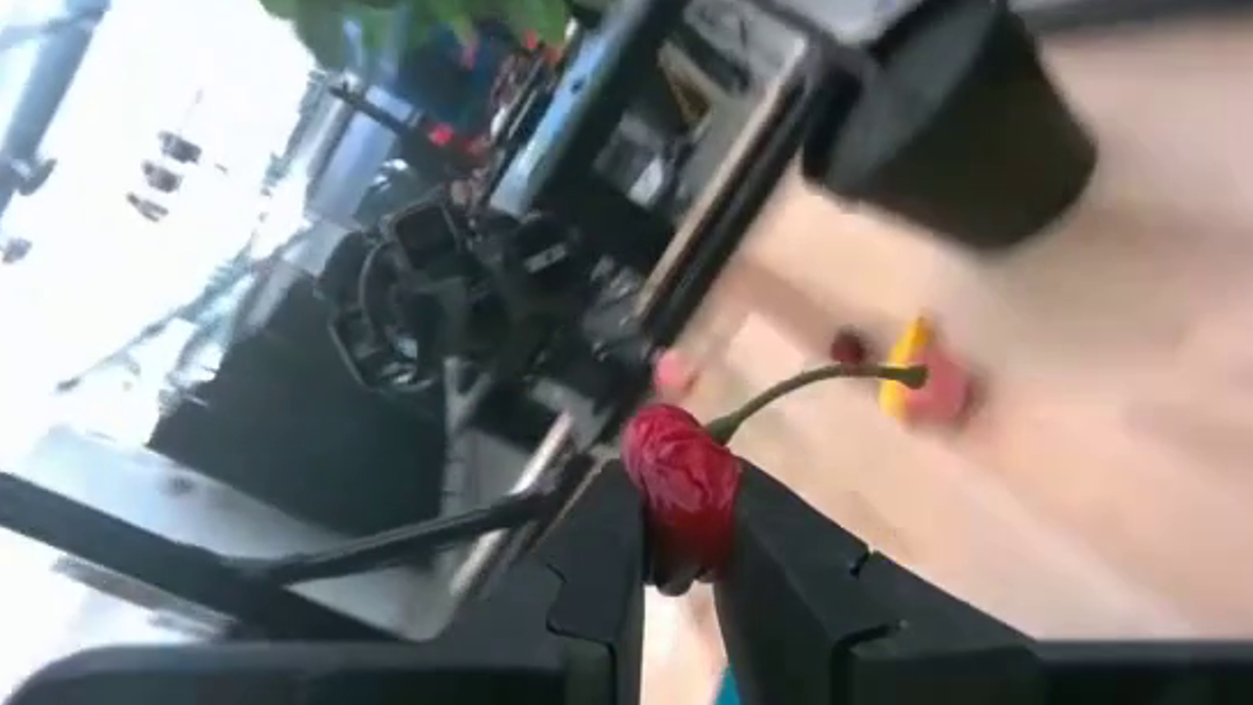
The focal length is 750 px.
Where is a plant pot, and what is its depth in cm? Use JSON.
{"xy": [947, 141], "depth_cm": 32.9}
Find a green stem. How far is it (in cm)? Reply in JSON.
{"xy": [910, 376], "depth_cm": 36.8}
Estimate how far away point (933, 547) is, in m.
0.332
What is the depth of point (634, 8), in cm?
110.0
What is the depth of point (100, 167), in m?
3.536
